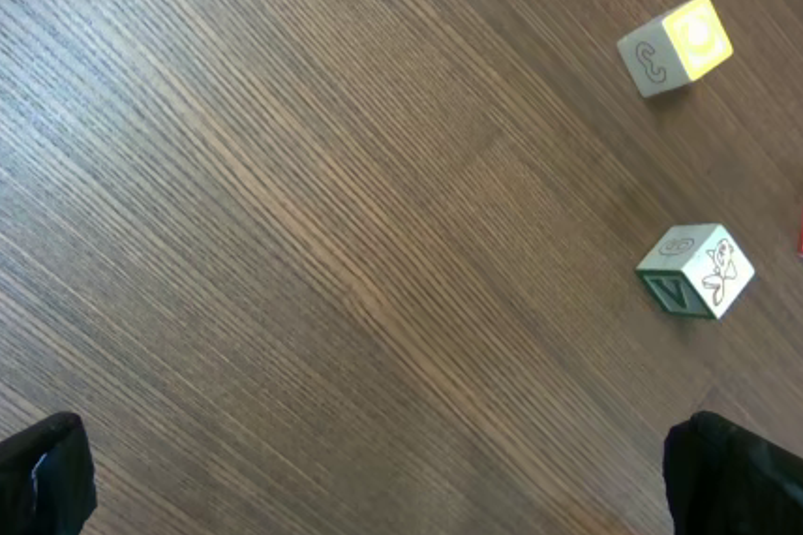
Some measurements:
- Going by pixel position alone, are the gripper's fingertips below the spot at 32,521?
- No.
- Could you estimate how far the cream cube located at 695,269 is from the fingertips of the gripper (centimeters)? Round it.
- 21 cm.
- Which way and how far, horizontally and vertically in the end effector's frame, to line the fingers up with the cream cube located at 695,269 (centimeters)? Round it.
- Right: 13 cm, down: 6 cm.
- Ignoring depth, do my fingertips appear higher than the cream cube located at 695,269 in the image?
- No.
